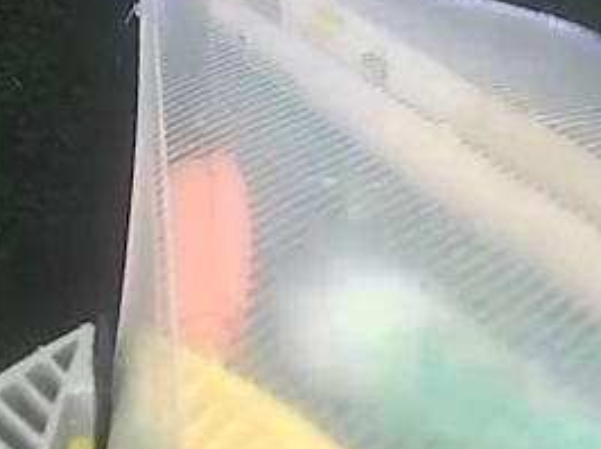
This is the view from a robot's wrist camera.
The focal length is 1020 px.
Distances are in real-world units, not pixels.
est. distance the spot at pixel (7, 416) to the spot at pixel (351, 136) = 14.1 centimeters
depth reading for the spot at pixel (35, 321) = 22.5 centimeters
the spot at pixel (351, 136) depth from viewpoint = 23.9 centimeters
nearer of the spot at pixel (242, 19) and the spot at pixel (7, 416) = the spot at pixel (7, 416)
